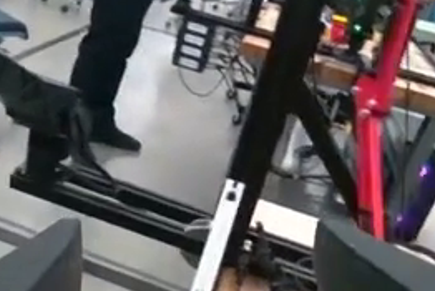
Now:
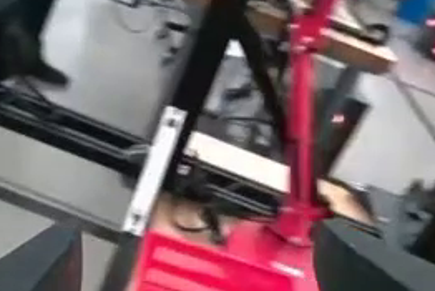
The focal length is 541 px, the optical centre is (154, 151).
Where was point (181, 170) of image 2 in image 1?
[245, 245]
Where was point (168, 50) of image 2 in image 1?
[237, 110]
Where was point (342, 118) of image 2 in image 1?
[430, 172]
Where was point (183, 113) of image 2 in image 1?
[241, 186]
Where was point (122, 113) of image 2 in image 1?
[194, 176]
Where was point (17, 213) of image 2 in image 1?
[91, 282]
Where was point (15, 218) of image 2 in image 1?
[89, 287]
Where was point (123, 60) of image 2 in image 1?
[194, 122]
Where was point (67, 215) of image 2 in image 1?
[140, 283]
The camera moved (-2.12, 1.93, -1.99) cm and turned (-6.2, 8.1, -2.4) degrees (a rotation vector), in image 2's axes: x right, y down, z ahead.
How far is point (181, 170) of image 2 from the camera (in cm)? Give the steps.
Match in image 1: (245, 245)
Lens distortion: small
Without the rotation = (245, 245) rotated by (6.2, -8.1, 2.4) degrees = (164, 187)
Disparity in x = 164 − 181 = -17 px
Pixels from centre = 164 − 154 = 10 px
Depth = (focal length × move right − pixels from centre × move ahead) ÷ disparity = (541 × (-2.12) − 10 × (-1.99)) ÷ (-17) = (-1146.92 − (-19.9)) ÷ (-17) = -1127.02 ÷ (-17) = 66.3 cm
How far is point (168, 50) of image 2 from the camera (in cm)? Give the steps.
Match in image 1: (237, 110)
Lens distortion: small
Without the rotation = (237, 110) rotated by (6.2, -8.1, 2.4) degrees = (163, 53)
Disparity in x = 163 − 168 = -5 px, too small to triangulate
Depth by eye ≈ 353.1 cm
